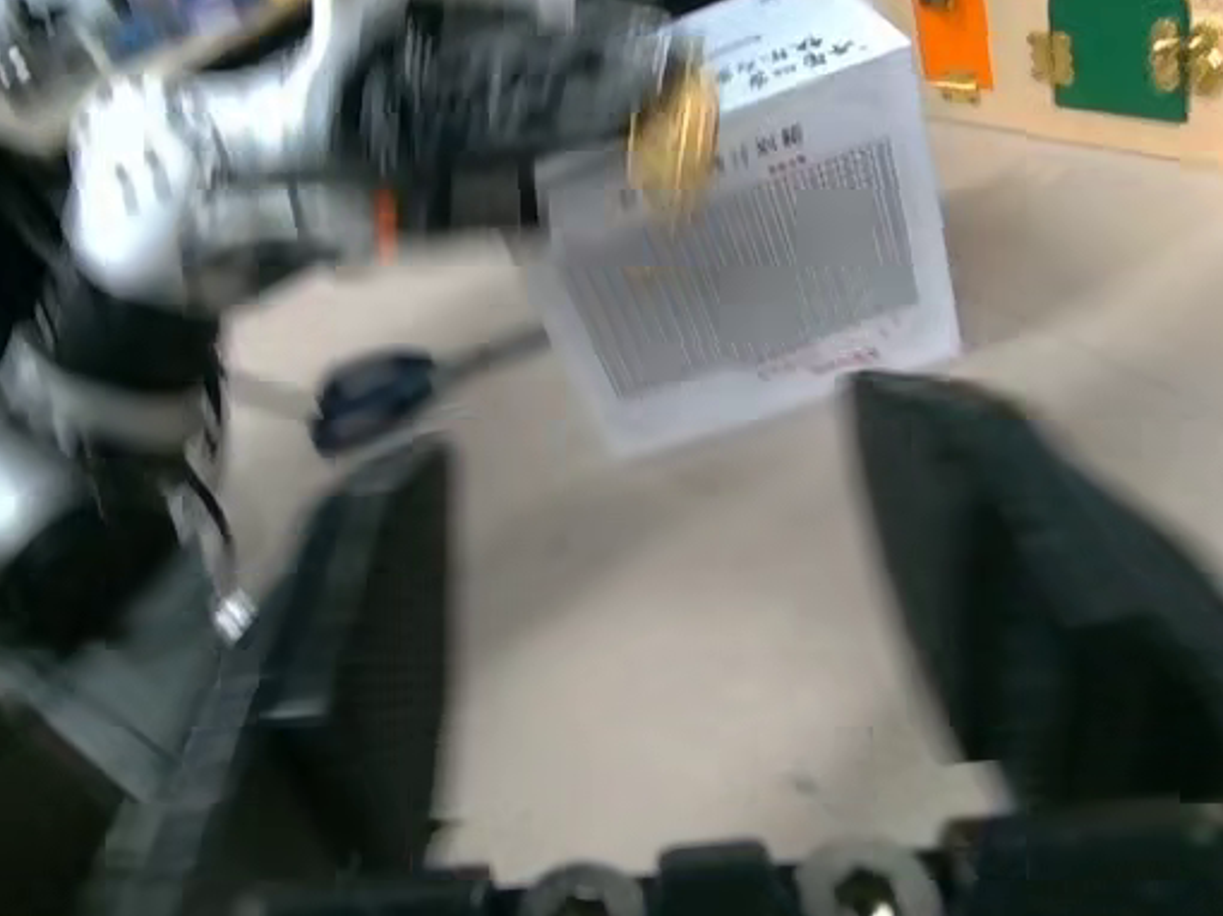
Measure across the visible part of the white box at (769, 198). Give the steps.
Real size ≈ 15.7 cm
Opposite edges: (530, 274), (930, 148)
Size in the image = √((930 - 530)² + (274 - 148)²) = 419 px
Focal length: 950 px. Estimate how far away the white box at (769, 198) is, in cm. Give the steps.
Distance = focal length · real size / size in the image = 950 · 15.7 / 419 = 35.6 cm
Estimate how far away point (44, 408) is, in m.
0.329
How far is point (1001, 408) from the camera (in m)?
0.084
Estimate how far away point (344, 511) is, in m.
0.081
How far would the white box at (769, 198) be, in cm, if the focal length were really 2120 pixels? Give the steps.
Distance = focal length · real size / size in the image = 2120 · 15.7 / 419 = 79.4 cm
